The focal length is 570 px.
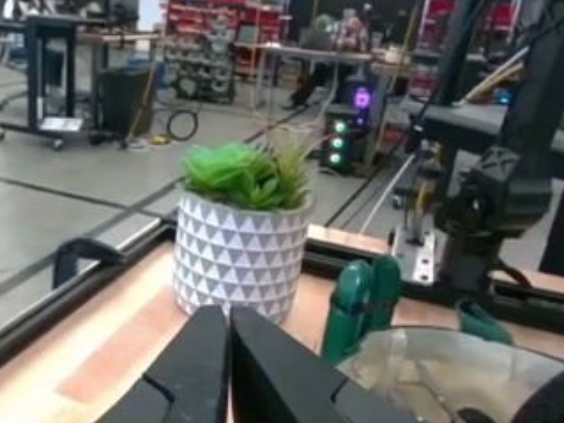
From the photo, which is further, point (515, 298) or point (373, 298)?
point (515, 298)

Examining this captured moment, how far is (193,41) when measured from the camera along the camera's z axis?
5.197m

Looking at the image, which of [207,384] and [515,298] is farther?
[515,298]

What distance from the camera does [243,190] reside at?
1.759 feet

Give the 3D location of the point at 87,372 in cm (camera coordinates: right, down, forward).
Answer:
(-16.2, 13.4, 45.3)

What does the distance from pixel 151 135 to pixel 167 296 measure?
418.4 cm

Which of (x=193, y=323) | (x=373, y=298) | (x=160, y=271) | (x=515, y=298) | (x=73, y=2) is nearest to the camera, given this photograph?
(x=193, y=323)

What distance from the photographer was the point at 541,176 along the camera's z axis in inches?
25.08

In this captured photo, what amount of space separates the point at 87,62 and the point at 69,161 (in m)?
1.317

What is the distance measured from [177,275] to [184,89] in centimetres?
504.5

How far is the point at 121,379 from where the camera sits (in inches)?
17.89

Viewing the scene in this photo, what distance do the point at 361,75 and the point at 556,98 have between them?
4198mm

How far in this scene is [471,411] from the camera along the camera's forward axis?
31.0cm

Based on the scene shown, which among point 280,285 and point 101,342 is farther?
point 280,285

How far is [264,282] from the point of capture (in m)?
0.547

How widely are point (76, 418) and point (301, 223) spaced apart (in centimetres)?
26.9

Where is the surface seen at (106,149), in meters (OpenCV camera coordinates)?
(-1.330, -0.472, 4.201)

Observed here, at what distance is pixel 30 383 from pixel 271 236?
0.245m

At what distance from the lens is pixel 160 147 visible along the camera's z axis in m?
4.390

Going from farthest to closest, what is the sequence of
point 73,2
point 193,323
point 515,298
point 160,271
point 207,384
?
point 73,2
point 515,298
point 160,271
point 193,323
point 207,384

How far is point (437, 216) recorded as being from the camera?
68.2cm

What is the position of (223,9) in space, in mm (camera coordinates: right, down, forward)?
(-533, -1776, 5087)

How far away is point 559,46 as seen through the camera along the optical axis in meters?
0.584
